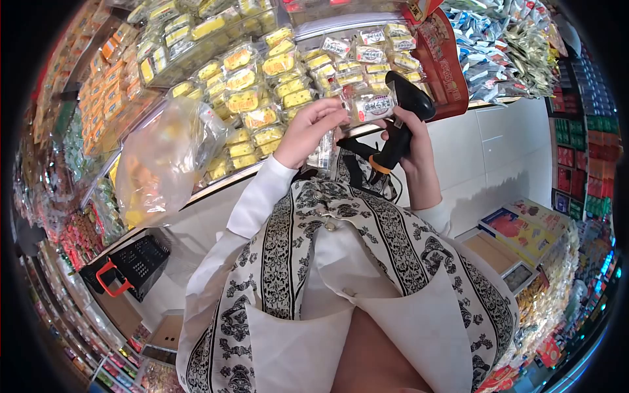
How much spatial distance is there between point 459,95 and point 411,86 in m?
0.19

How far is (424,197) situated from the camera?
29.9 centimetres

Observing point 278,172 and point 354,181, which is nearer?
point 278,172

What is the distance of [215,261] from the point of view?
0.899 ft

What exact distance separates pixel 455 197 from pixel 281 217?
1.66 metres

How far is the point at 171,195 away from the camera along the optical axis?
0.24 m

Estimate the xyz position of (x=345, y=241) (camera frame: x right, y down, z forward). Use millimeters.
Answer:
(26, 39, 209)

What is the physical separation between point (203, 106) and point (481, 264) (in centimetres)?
50.4

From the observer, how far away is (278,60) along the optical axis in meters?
0.28

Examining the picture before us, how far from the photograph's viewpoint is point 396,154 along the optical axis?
0.30 metres

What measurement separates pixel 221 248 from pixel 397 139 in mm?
320

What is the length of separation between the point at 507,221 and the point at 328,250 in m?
1.85

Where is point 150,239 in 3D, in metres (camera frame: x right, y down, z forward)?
(-1.686, 0.340, 1.452)

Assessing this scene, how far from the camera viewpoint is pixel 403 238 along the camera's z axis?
202 millimetres

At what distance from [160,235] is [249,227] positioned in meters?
1.89

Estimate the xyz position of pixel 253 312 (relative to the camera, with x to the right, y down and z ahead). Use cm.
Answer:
(-6.3, 10.1, 16.2)

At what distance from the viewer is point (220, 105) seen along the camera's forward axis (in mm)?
342

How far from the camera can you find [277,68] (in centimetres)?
29.4

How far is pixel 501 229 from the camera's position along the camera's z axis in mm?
1132
